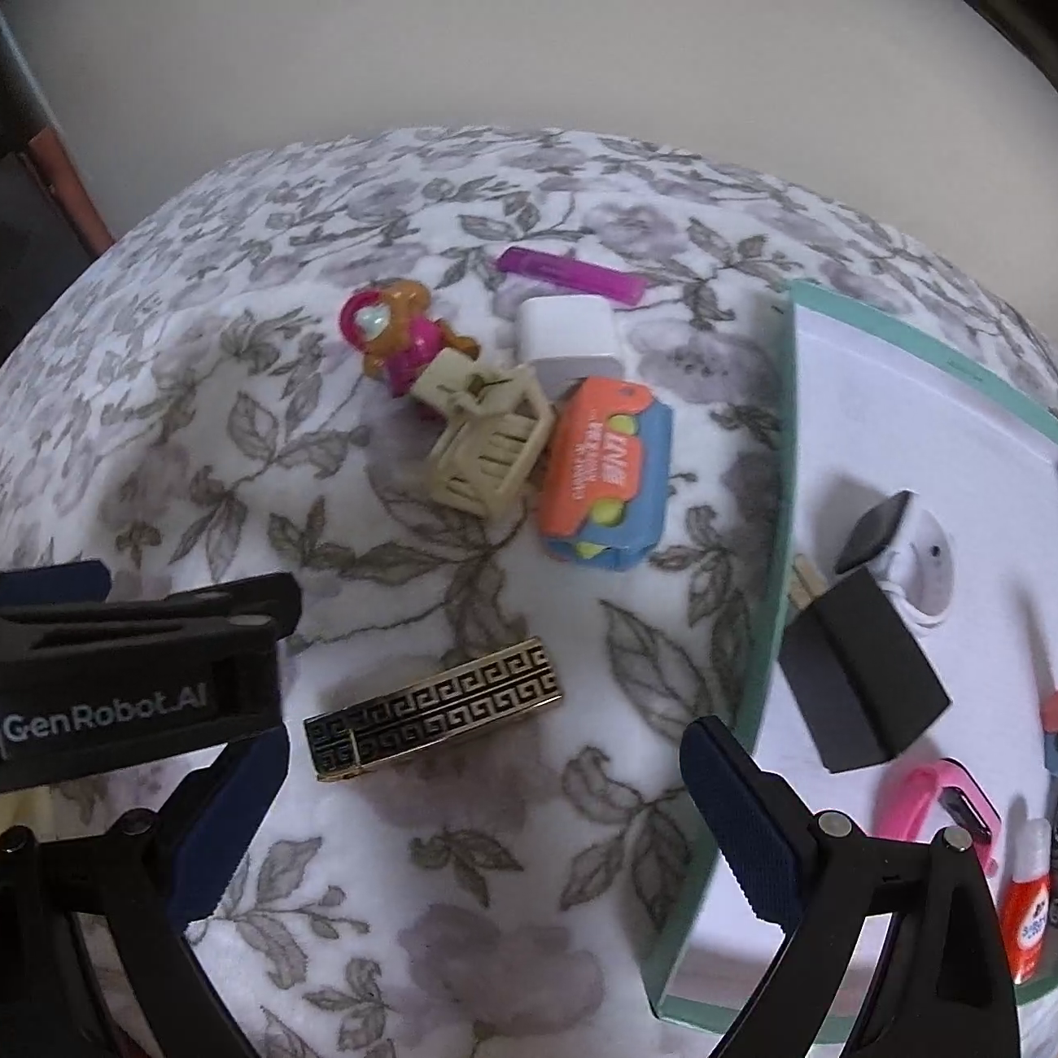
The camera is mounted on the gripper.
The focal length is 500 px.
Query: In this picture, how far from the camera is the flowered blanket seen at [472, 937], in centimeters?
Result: 13
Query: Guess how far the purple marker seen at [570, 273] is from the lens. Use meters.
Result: 0.22
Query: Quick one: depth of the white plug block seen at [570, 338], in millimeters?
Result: 178
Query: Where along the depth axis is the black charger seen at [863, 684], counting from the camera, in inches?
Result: 4
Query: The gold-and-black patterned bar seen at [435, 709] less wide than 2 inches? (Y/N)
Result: Y
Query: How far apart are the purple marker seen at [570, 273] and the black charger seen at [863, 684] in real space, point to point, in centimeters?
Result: 23
